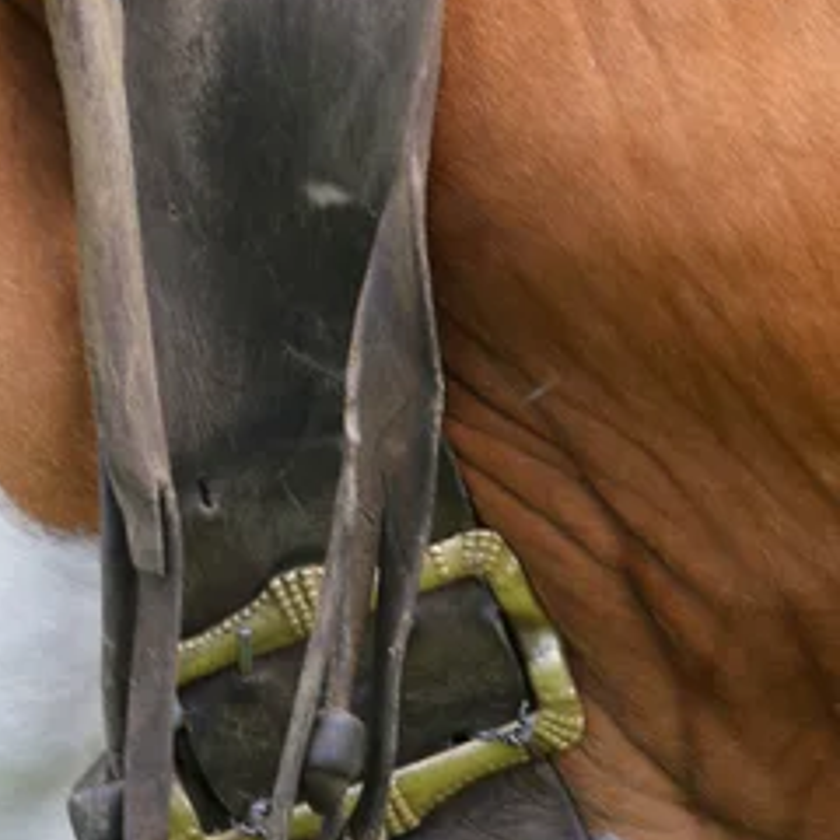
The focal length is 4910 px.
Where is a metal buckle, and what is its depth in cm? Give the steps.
Pixel: (414, 778)
Edge pixels: (176, 778), (558, 638)
Span in the image = √((558 - 176)² + (778 - 638)²) = 407 px
Actual span ≈ 11.0 cm
Distance = focal length · actual span / span in the image = 4910 · 11.0 / 407 = 132.7 cm
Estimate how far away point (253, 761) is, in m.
1.32
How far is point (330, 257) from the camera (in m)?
1.25
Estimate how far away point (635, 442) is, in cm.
130.2
